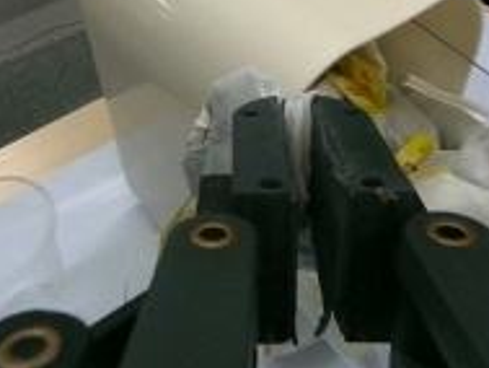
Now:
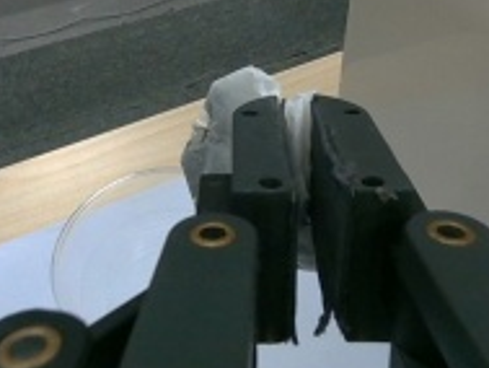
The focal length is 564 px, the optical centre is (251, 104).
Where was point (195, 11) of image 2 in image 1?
[74, 39]
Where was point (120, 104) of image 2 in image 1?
[11, 140]
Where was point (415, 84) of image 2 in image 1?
[130, 98]
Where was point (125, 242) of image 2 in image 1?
out of view
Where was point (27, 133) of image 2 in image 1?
out of view
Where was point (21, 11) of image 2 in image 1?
out of view
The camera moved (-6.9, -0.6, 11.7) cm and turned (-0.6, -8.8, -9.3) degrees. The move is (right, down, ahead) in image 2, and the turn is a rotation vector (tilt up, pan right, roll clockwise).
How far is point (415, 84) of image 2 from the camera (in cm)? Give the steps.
Match in image 1: (130, 98)
Lens distortion: small
Corrected for the turn = (130, 98) rotated by (0.6, 8.8, 9.3) degrees = (221, 80)
Parallax in x = 221 - 415 = -194 px
Pixels from centre = 221 - 251 = -30 px
Depth = (focal length × move right - pixels from centre × move ahead) / parallax = (564 × (-6.9) - (-30) × 11.7) / (-194) = (-3891.6 - (-351)) / (-194) = -3540.6 / (-194) = 18.3 cm
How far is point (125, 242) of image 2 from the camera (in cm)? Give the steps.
Match in image 1: out of view, so can't triangulate
Depth by eye ≈ 20.8 cm
